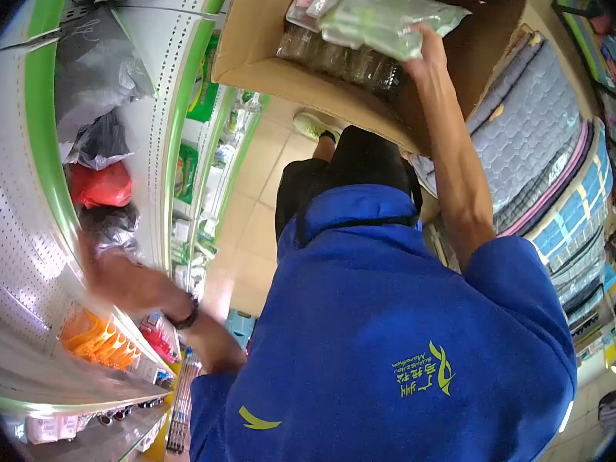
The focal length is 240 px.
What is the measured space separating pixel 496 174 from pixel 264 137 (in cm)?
118.5

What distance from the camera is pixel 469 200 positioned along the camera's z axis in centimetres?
27.0

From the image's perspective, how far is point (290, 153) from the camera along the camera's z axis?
53.78 inches

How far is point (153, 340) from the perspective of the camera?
172.7 cm

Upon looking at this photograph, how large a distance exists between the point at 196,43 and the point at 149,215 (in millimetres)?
534

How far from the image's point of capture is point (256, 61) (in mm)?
467

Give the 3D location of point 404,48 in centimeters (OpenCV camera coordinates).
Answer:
(14.4, -27.5, 25.7)

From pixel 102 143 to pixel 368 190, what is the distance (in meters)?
0.586

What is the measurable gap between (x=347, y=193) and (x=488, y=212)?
0.838 ft

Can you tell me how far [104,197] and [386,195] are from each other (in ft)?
2.386

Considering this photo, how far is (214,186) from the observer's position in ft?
4.673

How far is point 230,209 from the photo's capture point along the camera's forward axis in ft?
5.879

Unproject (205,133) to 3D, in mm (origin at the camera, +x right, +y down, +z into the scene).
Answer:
(-371, -351, 749)

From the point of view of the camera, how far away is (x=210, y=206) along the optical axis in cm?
154.6

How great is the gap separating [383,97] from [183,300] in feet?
2.430

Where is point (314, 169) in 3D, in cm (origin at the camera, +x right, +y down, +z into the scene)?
(1.8, -17.7, 66.7)

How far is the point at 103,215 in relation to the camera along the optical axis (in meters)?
0.497

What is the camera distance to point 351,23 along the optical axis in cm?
27.8
